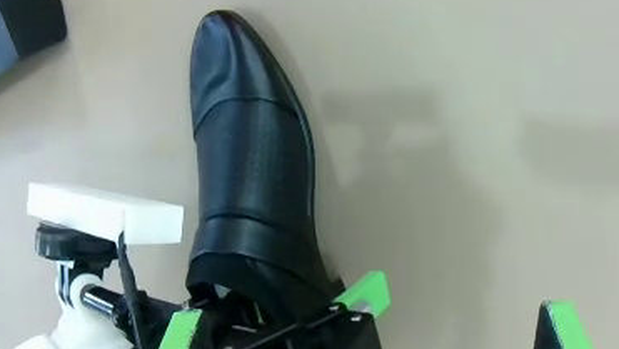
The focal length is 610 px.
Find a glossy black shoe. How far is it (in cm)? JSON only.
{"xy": [256, 236], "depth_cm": 34.3}
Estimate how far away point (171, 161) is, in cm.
46.1
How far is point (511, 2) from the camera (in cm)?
33.4
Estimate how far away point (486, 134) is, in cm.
35.3
